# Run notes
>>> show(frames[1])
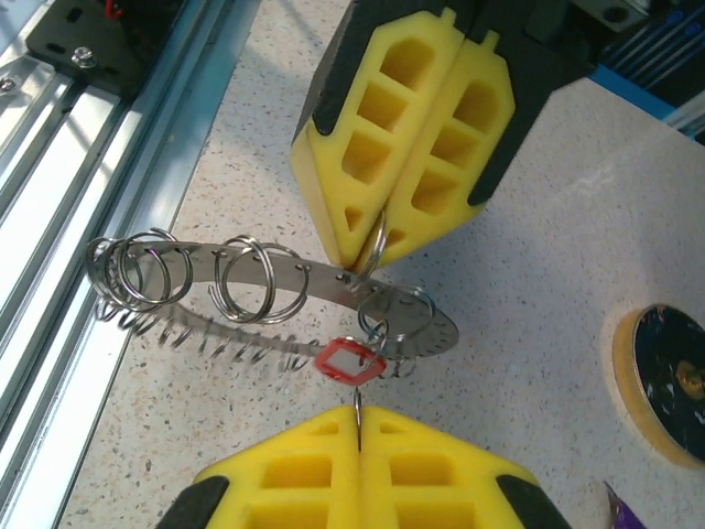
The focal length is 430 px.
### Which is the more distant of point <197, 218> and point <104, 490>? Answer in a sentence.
Of point <197, 218> and point <104, 490>, the one sitting further away is point <197, 218>.

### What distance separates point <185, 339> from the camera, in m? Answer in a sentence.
The estimated depth of point <185, 339> from the camera is 0.258 m.

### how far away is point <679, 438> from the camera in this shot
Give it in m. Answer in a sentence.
From the viewpoint of this photo, point <679, 438> is 0.374 m away.

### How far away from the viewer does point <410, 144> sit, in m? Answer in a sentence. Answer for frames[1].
The distance between the lens and point <410, 144> is 0.103 m.

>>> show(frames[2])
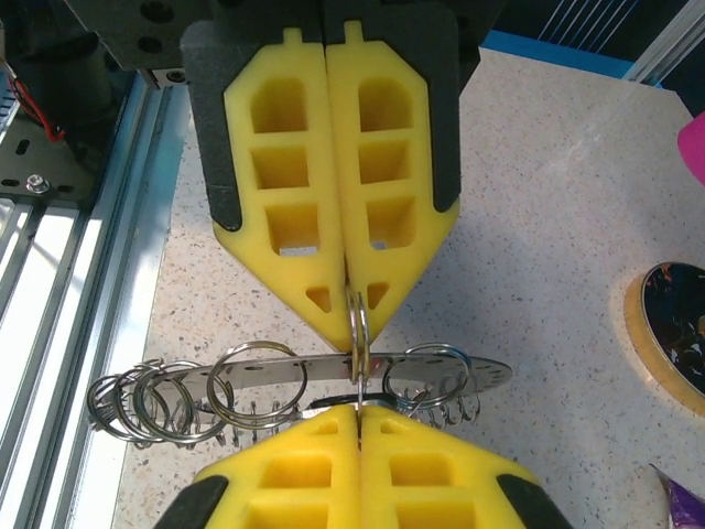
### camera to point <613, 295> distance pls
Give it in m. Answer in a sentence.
Seen from the camera, point <613, 295> lies at a depth of 0.412 m.

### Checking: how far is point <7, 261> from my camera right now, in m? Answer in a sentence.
The z-distance from the camera to point <7, 261> is 0.283 m.

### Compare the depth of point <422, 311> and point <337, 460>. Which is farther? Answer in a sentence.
As for point <422, 311> and point <337, 460>, the farther away is point <422, 311>.

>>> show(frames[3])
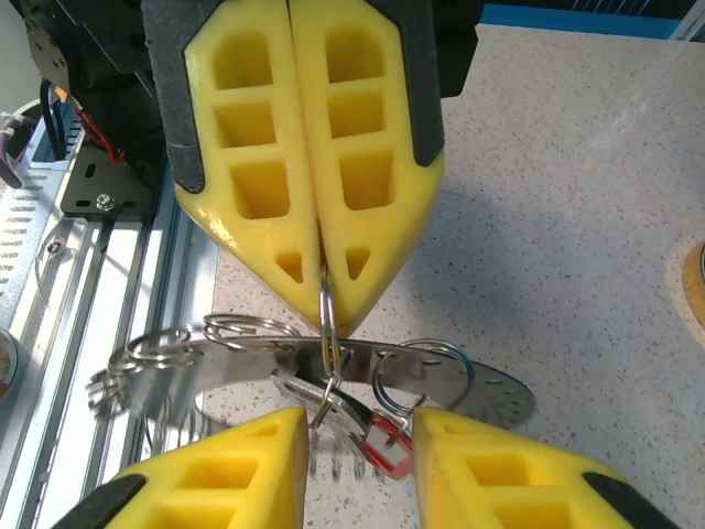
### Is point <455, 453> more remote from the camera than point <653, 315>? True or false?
false

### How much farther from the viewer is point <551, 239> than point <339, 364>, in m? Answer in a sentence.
Point <551, 239> sits deeper in the scene than point <339, 364>, by 0.302 m.

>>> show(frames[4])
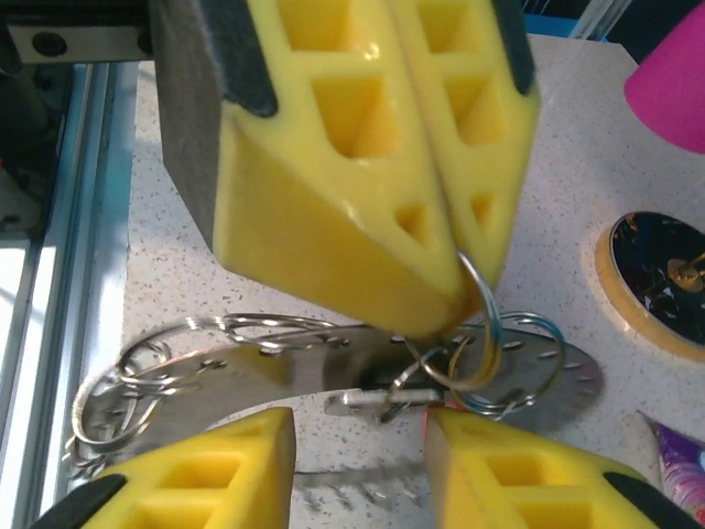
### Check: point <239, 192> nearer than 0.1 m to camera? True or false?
true

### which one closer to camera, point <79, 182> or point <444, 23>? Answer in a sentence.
The nearer to the camera, of point <79, 182> and point <444, 23>, is point <444, 23>.

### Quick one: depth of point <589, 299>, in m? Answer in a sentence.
The camera sees point <589, 299> at a depth of 0.388 m.

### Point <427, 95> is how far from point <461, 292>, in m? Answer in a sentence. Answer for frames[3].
From point <461, 292> to point <427, 95> it is 0.288 m.

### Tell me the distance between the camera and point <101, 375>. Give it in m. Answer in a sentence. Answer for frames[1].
The camera sees point <101, 375> at a depth of 0.235 m.

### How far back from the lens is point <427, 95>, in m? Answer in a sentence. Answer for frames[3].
Looking through the camera, point <427, 95> is about 0.079 m away.

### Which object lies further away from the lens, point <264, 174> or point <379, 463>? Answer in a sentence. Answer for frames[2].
Of point <264, 174> and point <379, 463>, the camera is farther from point <264, 174>.

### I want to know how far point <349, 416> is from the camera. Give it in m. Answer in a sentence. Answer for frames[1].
The image puts point <349, 416> at a depth of 0.084 m.

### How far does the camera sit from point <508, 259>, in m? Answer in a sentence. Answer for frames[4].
The z-distance from the camera to point <508, 259> is 0.392 m.

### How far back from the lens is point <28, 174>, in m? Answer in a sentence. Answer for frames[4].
The camera sees point <28, 174> at a depth of 0.323 m.

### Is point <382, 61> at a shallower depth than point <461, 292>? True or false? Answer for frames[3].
true

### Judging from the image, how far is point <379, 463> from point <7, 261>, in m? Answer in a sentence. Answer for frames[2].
A string stretched from point <379, 463> to point <7, 261> would measure 0.321 m.

